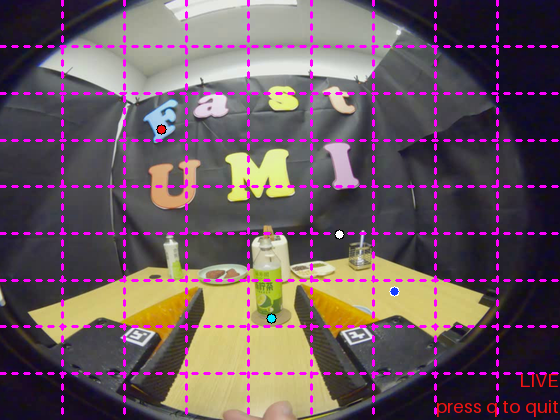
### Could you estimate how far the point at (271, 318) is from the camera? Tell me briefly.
Looks like 34.4 cm.

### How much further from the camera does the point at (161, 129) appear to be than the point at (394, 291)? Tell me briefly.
About 46.5 cm further away.

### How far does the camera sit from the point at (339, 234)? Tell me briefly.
94.4 cm.

